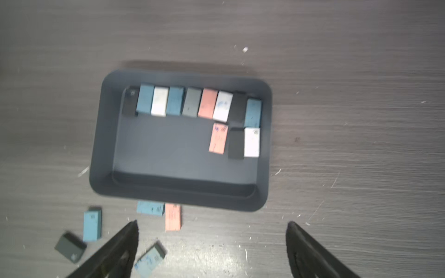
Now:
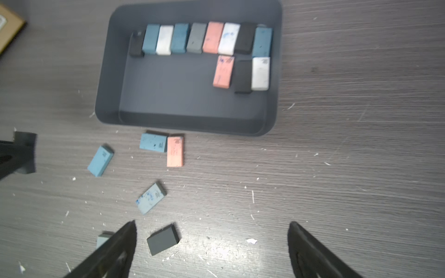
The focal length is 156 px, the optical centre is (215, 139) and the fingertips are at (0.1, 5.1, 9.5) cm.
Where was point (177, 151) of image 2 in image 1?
[175, 215]
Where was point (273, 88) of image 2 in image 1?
[263, 157]
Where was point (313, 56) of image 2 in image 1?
[296, 127]
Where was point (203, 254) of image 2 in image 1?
out of view
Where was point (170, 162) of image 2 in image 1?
[169, 226]
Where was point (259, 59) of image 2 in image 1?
[250, 129]
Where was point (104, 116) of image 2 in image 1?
[98, 180]
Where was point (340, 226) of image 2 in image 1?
out of view
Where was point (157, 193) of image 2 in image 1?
[156, 256]
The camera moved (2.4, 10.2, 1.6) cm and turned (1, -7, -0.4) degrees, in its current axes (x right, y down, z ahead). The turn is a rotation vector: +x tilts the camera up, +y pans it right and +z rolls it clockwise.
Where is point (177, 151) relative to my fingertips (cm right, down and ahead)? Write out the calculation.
Same point in image 1: (175, 215)
Lens distortion: small, but non-square pixels can throw off triangulation
Depth by eye ≈ 24.2 cm
Right of the camera ≈ -5.9 cm
Down from the camera ≈ 1.7 cm
Offset = (right, down, depth) - fingertips = (-5.9, 1.7, 24.2) - (0.1, 5.1, 9.5) = (-6.0, -3.4, 14.7) cm
Between the fingers? no
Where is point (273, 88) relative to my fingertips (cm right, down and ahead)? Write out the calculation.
Same point in image 1: (263, 157)
Lens distortion: small
Corrected for the turn = (263, 157) rotated by (-1, 7, 0.4) degrees = (285, 161)
Parallax in y = 161 - 88 = 73 px
Pixels from centre = 161 - 139 = 22 px
Depth = (focal length * move down - pixels from centre * move ahead) / parallax = (156 * 10.2 - 22 * 1.6) / 73 = (1591.2 - 35.2) / 73 = 1556 / 73 = 21.3 cm
Right of the camera ≈ 7.8 cm
Down from the camera ≈ -6.6 cm
Offset = (right, down, depth) - fingertips = (7.8, -6.6, 21.3) - (0.1, 5.1, 9.5) = (7.7, -11.7, 11.8) cm
Between the fingers? no
